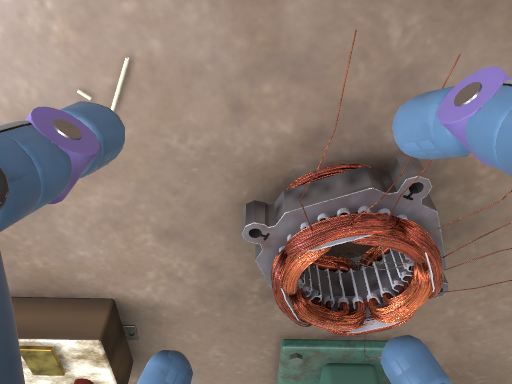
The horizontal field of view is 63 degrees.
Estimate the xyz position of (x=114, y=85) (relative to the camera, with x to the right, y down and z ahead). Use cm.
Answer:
(-8.6, -6.4, 25.5)

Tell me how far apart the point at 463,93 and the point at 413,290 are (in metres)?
0.191

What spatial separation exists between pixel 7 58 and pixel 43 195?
0.620 feet

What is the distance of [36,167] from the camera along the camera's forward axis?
0.321 ft

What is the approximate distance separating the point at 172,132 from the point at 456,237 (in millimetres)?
233

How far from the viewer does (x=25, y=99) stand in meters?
0.261

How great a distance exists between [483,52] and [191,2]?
0.167m

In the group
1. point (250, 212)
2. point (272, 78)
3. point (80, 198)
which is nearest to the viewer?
point (272, 78)

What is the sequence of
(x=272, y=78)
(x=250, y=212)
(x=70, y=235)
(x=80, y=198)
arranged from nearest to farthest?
(x=272, y=78)
(x=250, y=212)
(x=80, y=198)
(x=70, y=235)

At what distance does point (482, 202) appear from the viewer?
0.311m

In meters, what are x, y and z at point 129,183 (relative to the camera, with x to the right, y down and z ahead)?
(-0.091, -0.006, 0.302)

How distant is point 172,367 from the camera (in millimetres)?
183

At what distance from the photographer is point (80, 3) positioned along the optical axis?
0.741ft

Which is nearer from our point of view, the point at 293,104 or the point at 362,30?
the point at 362,30

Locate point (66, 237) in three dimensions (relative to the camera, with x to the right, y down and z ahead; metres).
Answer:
(-0.151, 0.036, 0.336)

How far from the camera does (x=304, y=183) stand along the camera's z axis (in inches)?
11.32

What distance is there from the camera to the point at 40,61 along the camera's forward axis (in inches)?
9.69

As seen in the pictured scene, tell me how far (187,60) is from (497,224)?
26.0cm

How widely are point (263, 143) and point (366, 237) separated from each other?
0.091 metres

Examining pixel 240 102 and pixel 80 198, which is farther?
pixel 80 198

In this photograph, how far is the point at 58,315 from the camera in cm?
36.8

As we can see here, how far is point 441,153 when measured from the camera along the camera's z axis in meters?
0.130

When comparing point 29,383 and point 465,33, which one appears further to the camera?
point 29,383
